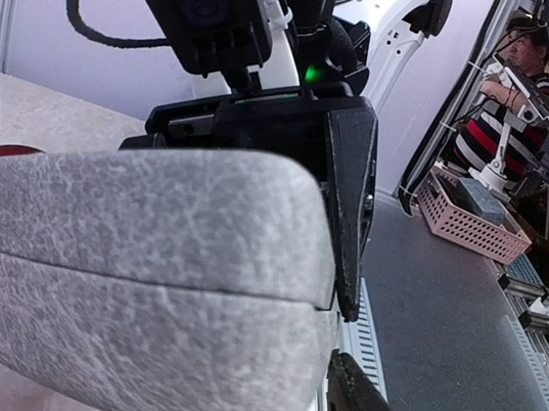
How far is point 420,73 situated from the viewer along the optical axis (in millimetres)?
672

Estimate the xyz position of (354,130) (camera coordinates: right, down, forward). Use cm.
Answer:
(3.1, -2.9, 13.8)

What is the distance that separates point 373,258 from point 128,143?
48.7 centimetres

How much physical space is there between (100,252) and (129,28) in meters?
0.73

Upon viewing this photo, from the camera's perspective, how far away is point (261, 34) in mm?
114

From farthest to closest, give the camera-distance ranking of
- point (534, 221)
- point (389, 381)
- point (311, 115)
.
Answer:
1. point (534, 221)
2. point (389, 381)
3. point (311, 115)

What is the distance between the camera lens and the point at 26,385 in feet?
0.72

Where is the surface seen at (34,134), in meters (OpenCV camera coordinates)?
(-0.388, -0.112, 0.487)

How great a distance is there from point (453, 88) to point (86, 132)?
2.387 feet

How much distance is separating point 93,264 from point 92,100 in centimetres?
80.2

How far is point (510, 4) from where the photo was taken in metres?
0.55

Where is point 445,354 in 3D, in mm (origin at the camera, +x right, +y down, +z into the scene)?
(238, 208, 438)

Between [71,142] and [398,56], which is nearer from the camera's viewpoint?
[398,56]

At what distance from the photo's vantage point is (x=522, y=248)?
73.7 centimetres

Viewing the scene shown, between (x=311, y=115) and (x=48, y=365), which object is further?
(x=311, y=115)

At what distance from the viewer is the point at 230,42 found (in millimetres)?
115

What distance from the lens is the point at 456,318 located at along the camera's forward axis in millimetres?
514

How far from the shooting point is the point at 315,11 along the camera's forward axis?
19.3 centimetres

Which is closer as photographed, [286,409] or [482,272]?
[286,409]

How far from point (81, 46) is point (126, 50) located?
0.11 metres

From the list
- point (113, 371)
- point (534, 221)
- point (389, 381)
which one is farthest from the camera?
point (534, 221)

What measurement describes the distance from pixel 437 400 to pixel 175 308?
44.0 centimetres

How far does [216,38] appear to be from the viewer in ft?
0.37
